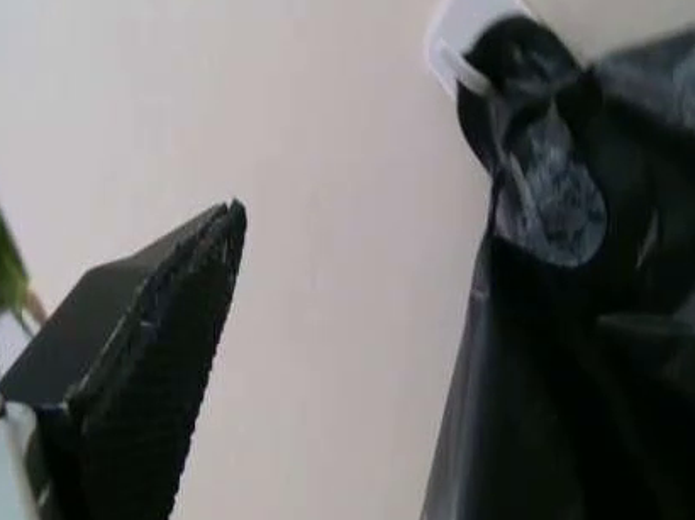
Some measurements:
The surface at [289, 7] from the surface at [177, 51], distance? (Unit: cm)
13 cm.
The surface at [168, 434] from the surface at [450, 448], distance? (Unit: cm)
18 cm.
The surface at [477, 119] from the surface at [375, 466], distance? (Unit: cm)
21 cm.
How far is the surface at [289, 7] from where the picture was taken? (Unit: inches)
14 in.
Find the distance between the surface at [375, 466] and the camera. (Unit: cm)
38 cm.
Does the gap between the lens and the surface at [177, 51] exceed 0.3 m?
Yes.
